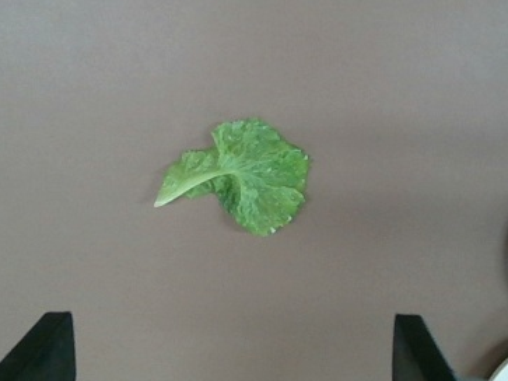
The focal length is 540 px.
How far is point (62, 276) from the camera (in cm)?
61.9
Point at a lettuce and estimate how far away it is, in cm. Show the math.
Pixel: (252, 168)
Edge pixels: (181, 155), (303, 189)
Size in the image = √((303 - 181)² + (189 - 155)²) = 127 px
Physical size ≈ 14.4 cm
Depth = focal length · physical size / size in the image = 540 · 14.4 / 127 = 61.2 cm
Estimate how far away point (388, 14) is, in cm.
60.8
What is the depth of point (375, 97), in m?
0.620
